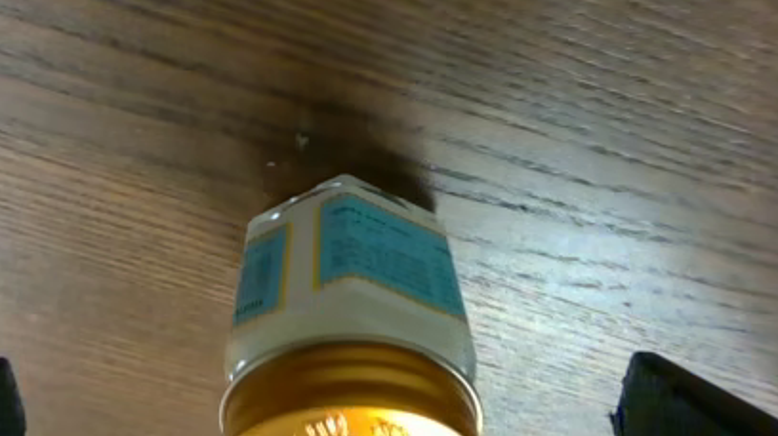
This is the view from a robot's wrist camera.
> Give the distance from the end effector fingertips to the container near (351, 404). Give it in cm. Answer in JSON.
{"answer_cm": 1.6}
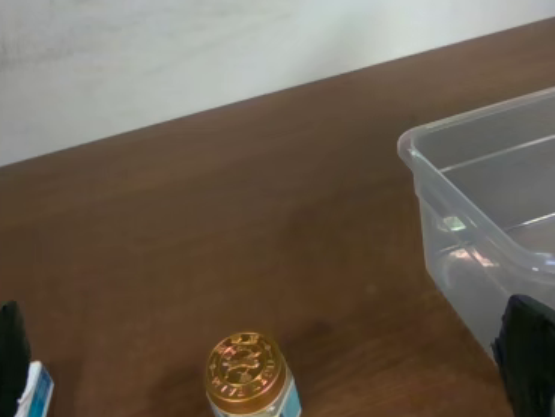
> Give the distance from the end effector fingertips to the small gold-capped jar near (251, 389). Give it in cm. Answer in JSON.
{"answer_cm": 14.1}
